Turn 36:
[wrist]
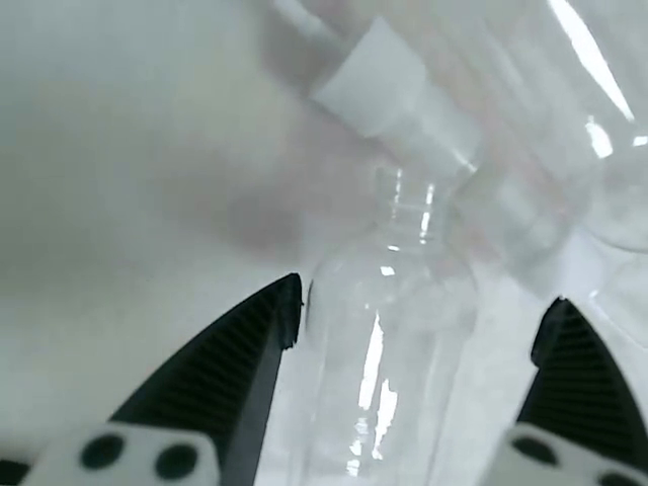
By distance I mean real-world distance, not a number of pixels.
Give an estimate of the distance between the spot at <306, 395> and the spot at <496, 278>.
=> Around 7.9 cm
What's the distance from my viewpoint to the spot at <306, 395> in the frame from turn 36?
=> Around 16.1 cm
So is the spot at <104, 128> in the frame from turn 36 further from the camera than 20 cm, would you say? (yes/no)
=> No
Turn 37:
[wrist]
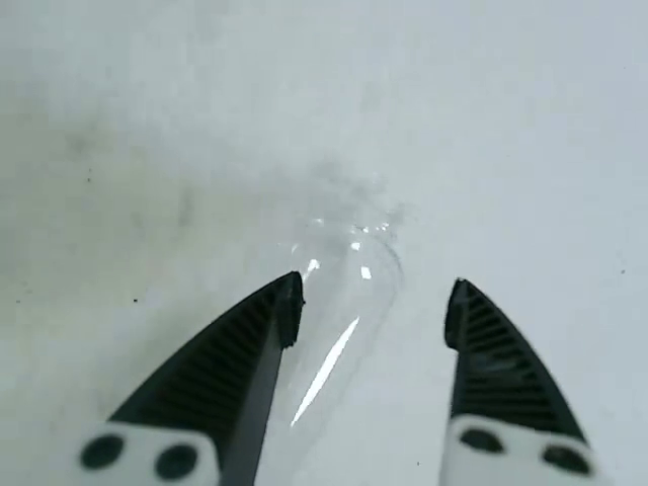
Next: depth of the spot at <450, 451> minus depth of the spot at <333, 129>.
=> Around -11.5 cm
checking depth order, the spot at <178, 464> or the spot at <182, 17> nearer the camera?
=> The spot at <178, 464>
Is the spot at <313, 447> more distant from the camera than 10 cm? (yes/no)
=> Yes
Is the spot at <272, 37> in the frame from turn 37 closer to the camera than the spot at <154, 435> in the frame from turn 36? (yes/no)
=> No
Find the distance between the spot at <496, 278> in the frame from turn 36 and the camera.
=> Around 16.1 cm
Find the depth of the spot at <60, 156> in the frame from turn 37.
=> Around 15.0 cm
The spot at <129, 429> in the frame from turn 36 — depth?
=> Around 7.7 cm
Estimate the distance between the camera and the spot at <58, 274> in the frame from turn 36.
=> Around 13.1 cm
